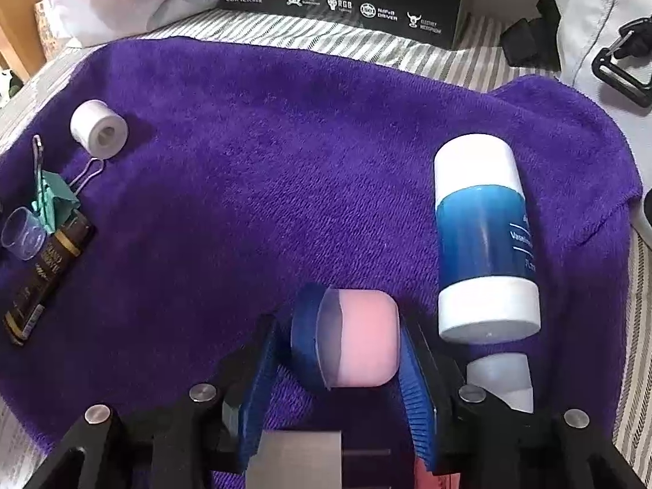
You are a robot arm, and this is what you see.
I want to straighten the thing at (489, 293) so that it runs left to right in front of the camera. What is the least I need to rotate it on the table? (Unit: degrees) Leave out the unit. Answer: 84
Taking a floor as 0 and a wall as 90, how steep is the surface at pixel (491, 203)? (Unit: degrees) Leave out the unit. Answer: 1
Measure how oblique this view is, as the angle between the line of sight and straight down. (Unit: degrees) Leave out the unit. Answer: 27
